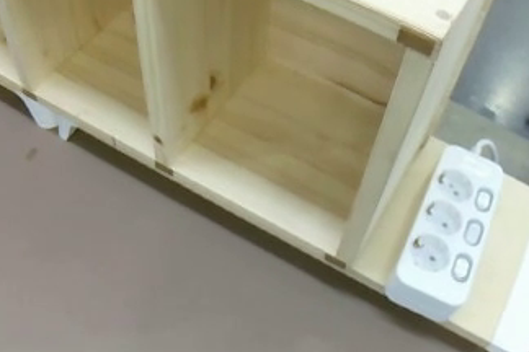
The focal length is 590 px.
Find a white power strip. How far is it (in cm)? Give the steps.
Location: (448, 227)
Opposite edges: (414, 220), (482, 248)
Span in pixels = sqrt((482 - 414)^2 + (248 - 220)^2) = 74 px
True span ≈ 6.9 cm
Distance from the camera = focal length * true span / span in pixels = 590 * 6.9 / 74 = 55.0 cm
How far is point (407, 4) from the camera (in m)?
0.312
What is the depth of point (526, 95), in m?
2.155
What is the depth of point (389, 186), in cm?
44.8
